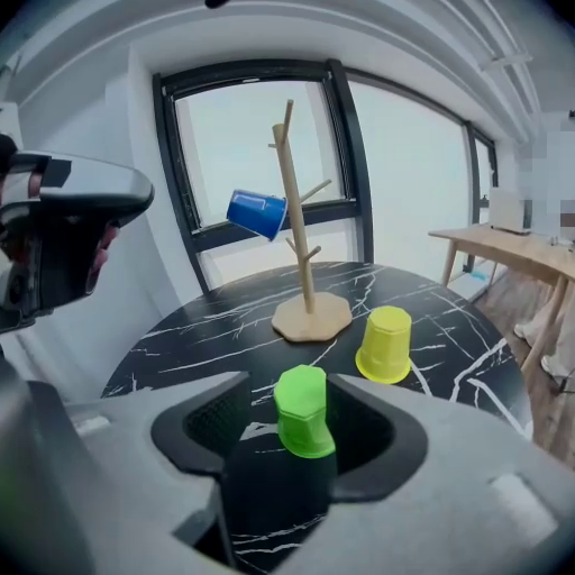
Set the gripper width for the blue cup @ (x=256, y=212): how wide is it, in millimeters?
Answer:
55 mm.
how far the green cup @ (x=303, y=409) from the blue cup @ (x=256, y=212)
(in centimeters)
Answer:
23.1 cm.
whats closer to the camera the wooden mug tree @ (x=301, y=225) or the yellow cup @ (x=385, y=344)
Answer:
The yellow cup.
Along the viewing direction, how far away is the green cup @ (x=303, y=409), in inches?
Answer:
4.2 in.
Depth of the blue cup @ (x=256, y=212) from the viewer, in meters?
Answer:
0.221 m.
